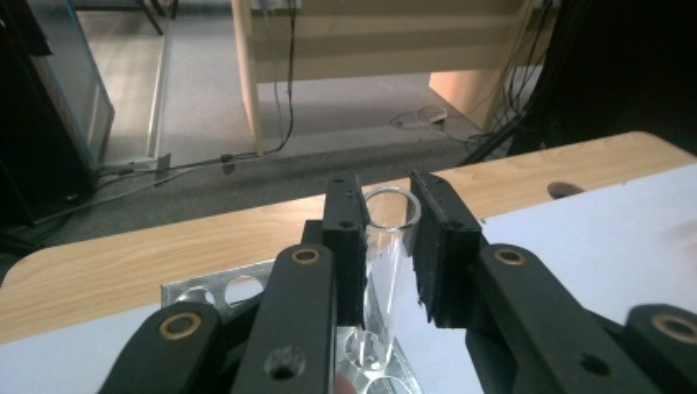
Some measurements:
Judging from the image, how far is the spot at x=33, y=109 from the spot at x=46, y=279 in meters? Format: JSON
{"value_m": 1.07}

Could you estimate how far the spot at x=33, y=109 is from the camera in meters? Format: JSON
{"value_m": 1.04}

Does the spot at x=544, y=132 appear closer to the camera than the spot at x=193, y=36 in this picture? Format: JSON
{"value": true}

